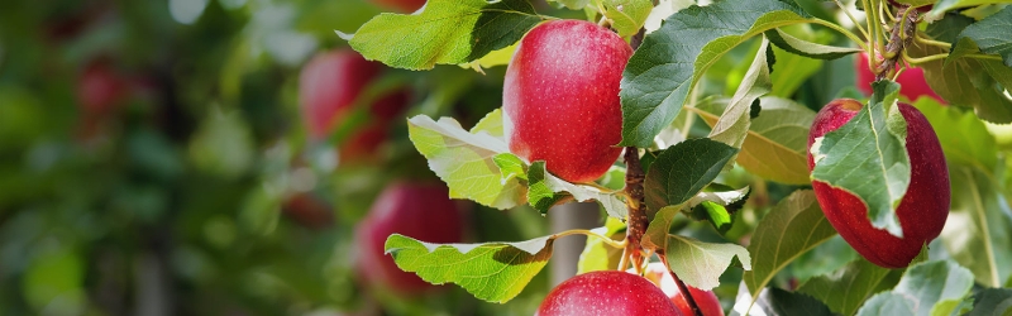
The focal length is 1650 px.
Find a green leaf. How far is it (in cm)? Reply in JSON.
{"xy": [473, 264], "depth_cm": 75.6}
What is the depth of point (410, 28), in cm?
75.7
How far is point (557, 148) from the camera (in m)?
0.731
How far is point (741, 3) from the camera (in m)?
0.733
